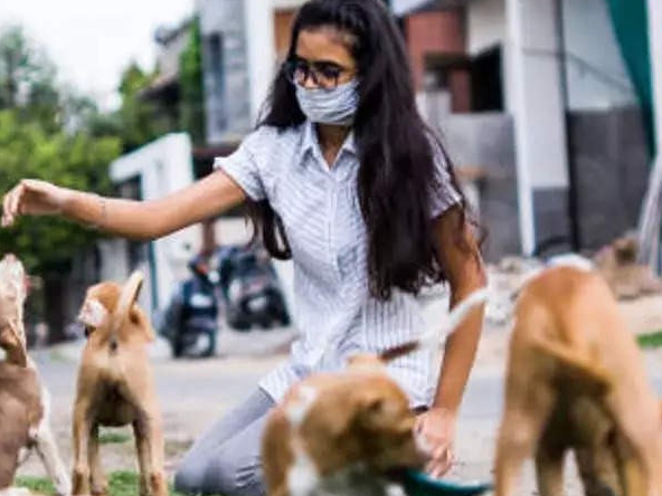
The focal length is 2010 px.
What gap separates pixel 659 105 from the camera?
81.6 feet

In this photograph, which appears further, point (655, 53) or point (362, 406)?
point (655, 53)

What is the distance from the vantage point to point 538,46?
28157 mm

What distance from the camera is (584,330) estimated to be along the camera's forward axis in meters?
3.53

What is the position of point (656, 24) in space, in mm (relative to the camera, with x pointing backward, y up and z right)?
(-24707, 2742, 3987)

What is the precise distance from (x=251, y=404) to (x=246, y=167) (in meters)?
1.09

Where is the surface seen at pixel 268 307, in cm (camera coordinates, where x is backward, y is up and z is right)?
(-2895, -86, -89)

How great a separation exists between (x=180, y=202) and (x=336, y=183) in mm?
417

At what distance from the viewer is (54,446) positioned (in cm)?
610

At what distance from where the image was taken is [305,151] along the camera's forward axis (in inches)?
213

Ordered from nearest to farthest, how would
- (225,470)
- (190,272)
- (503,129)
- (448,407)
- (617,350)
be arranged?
(617,350) < (448,407) < (225,470) < (190,272) < (503,129)

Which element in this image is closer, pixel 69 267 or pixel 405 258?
pixel 405 258

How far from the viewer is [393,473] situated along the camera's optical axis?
377 centimetres

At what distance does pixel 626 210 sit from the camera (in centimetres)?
2831

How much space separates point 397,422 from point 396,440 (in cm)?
4

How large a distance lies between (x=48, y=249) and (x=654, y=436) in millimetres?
34392

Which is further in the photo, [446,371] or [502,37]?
[502,37]

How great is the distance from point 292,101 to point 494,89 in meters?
27.4

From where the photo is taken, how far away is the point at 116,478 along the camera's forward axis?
714 cm

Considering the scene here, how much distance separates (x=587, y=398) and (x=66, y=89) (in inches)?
1812

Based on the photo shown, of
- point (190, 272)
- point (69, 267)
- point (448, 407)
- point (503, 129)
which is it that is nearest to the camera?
point (448, 407)

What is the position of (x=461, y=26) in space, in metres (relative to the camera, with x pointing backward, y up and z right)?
(-33.59, 3.70, 2.17)

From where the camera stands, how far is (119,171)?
3957 cm
